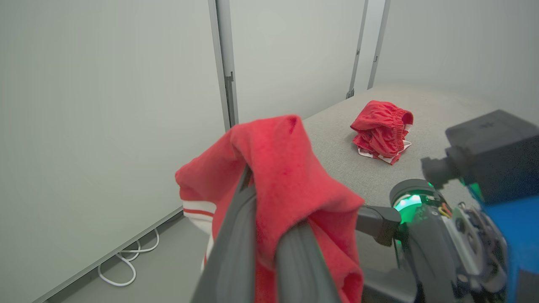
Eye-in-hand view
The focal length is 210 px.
Input: The garment at 382,123 — how wide is it in reality, in inches?
Output: About 4.6 inches
Input: Camera-to-garment at 382,123 range, in inches?
Output: About 17.0 inches
